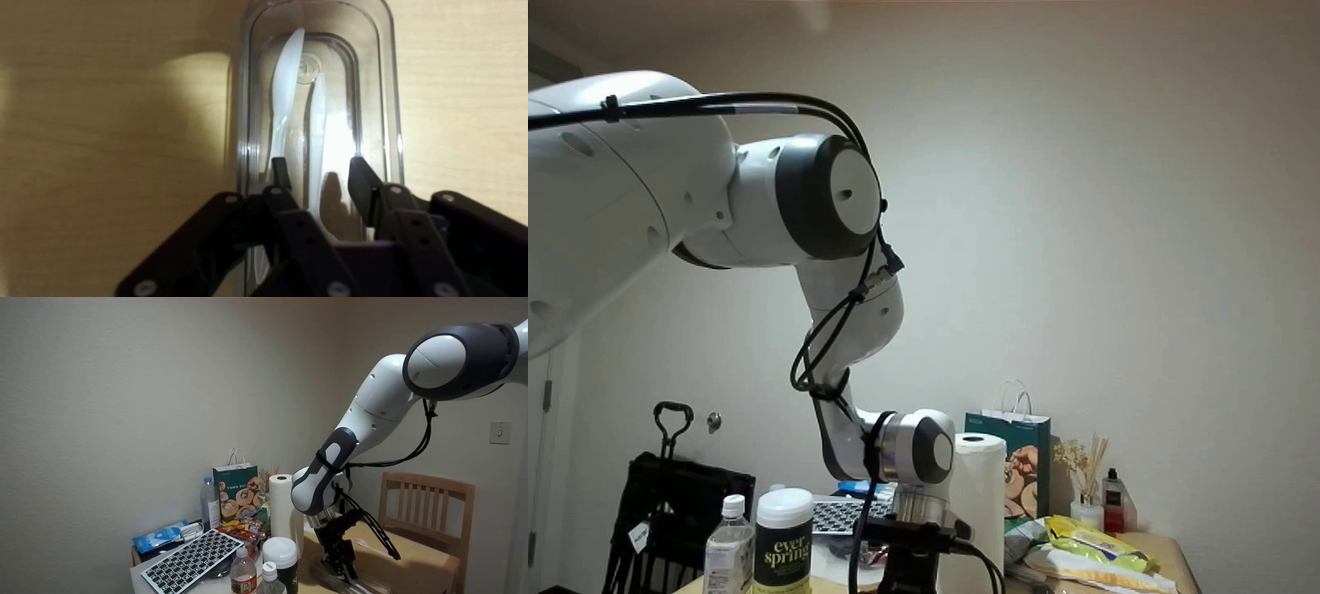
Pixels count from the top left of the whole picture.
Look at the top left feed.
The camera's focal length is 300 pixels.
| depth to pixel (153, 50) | 215 mm |
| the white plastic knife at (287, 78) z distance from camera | 201 mm |
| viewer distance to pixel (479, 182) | 198 mm |
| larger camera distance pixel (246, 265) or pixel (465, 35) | pixel (465, 35) |
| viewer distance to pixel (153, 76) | 212 mm |
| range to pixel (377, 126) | 203 mm |
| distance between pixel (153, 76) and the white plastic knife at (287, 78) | 94 mm |
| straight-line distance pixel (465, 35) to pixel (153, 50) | 220 mm |
